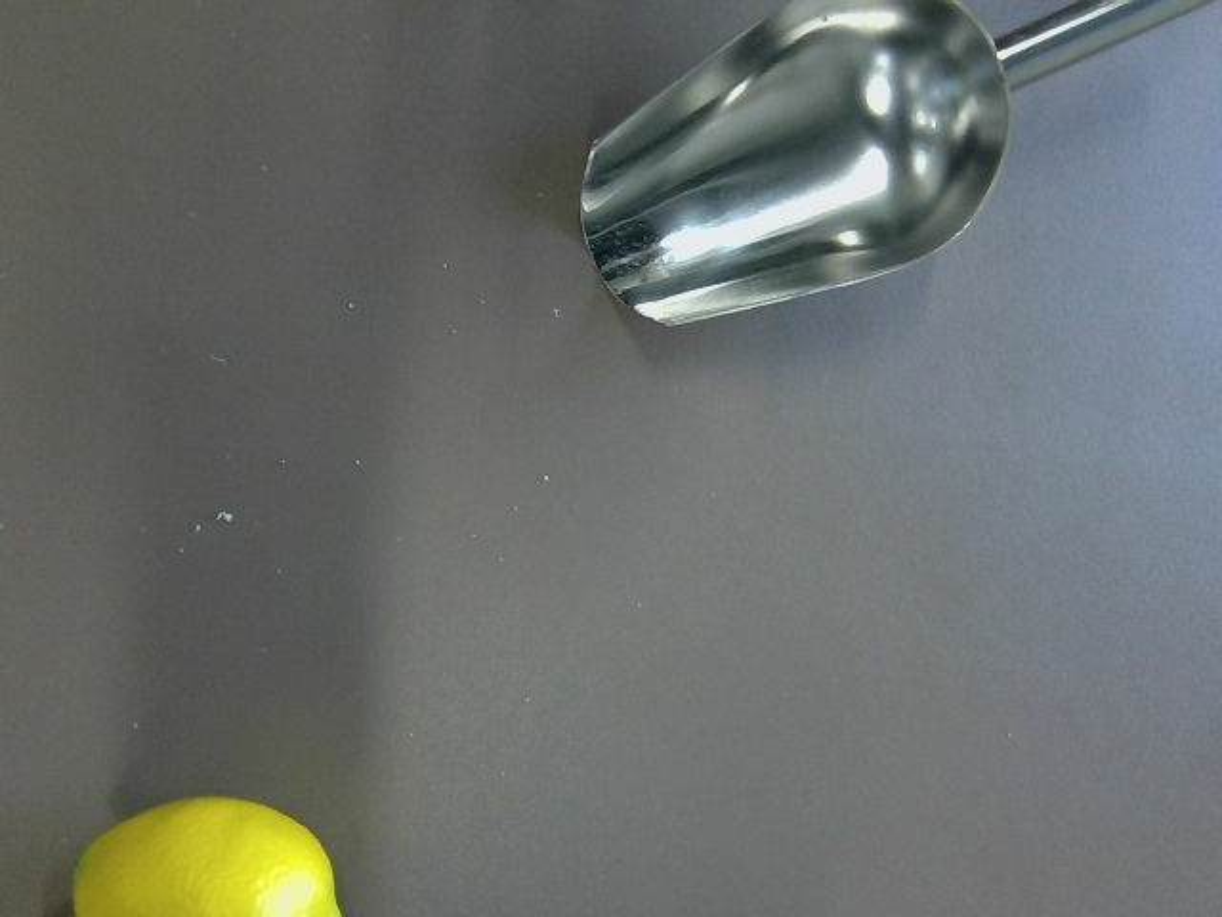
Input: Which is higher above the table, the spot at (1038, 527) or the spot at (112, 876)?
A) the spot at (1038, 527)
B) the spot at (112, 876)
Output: B)
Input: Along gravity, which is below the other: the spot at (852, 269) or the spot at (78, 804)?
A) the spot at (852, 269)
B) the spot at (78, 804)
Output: B)
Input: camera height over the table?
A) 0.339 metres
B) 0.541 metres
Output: A)
